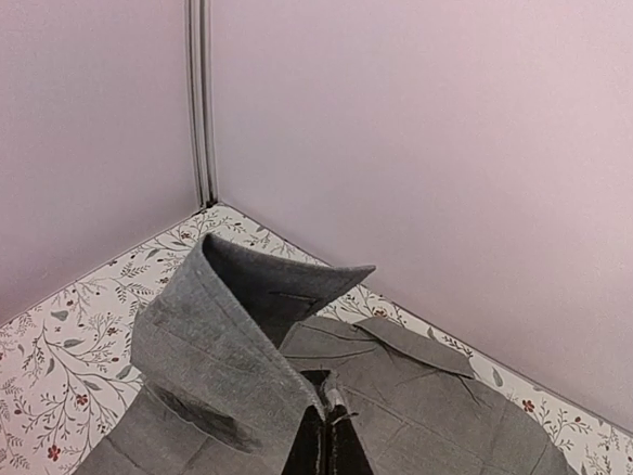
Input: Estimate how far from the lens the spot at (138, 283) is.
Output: 50.1 cm
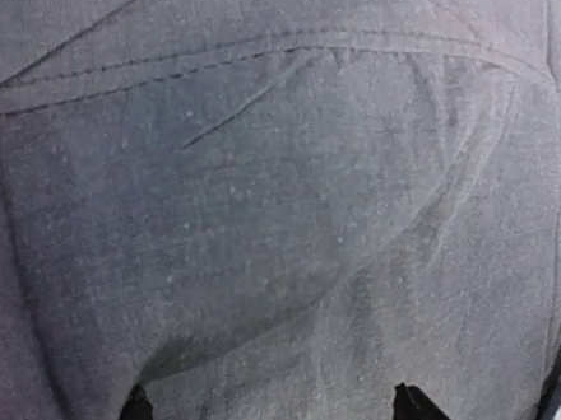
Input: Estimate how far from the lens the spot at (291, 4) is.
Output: 11.7 cm
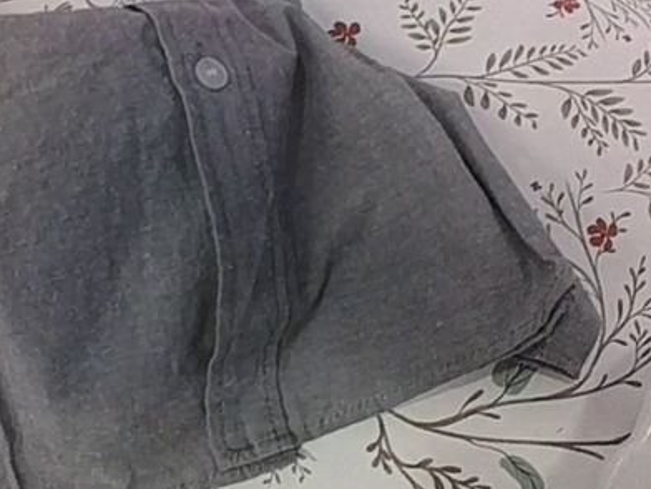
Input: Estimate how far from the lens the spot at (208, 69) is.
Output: 17.5 cm
